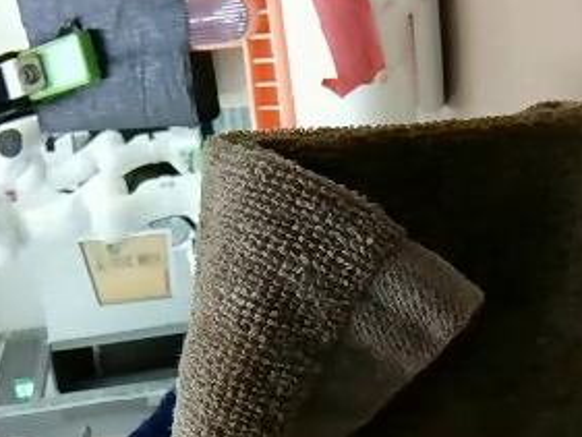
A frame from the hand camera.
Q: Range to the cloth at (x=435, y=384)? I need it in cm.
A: About 13.4 cm
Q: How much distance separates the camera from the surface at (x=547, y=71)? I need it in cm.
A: About 20.7 cm
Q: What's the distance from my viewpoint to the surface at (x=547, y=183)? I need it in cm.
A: About 13.4 cm
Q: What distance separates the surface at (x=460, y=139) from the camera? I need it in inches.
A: About 5.1 in
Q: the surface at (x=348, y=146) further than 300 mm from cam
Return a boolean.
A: False
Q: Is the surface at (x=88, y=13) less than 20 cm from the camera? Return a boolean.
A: False
